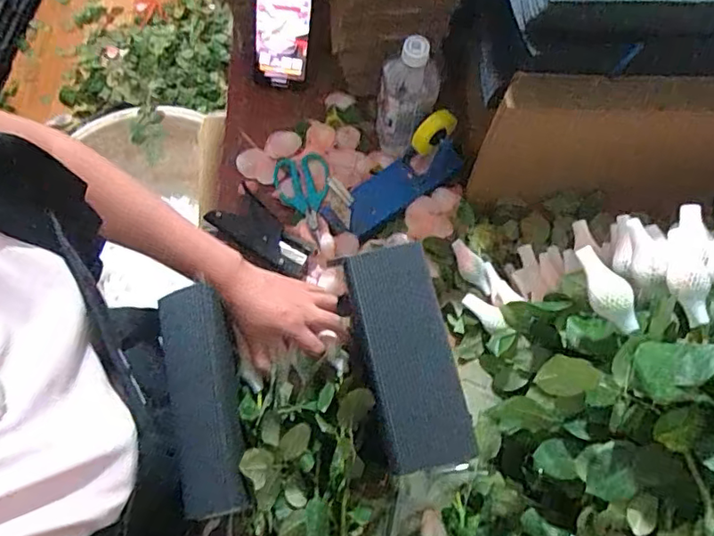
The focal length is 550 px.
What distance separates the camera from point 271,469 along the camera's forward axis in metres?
0.574

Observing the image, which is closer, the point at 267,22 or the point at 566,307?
the point at 566,307

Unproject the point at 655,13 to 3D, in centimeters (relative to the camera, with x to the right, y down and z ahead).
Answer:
(26.4, -22.4, 48.9)

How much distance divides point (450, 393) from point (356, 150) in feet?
1.359

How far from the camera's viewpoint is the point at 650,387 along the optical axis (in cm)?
45.4

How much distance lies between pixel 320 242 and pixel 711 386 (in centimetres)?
45.7

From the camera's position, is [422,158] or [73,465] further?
[422,158]

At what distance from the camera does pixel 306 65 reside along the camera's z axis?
802 mm

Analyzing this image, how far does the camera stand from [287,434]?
0.582 m

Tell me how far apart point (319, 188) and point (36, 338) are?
51.9 cm

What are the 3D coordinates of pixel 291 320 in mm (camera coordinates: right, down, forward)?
(-73, 59, 618)

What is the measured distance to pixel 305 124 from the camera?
31.58 inches

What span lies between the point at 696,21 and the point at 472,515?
1.792 ft

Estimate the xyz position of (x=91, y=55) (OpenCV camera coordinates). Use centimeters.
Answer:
(-89.1, -71.2, 185.5)

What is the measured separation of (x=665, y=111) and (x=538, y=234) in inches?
8.53

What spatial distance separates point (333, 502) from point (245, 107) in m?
0.561

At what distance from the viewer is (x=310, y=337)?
627 mm

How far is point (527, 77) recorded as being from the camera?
23.75 inches

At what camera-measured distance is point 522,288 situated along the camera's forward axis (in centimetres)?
68.8

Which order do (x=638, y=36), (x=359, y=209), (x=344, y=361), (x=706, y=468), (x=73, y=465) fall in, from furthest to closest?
1. (x=359, y=209)
2. (x=344, y=361)
3. (x=638, y=36)
4. (x=706, y=468)
5. (x=73, y=465)

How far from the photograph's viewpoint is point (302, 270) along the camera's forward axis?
73.9 centimetres

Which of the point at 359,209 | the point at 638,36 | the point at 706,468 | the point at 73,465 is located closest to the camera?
the point at 73,465

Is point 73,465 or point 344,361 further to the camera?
point 344,361
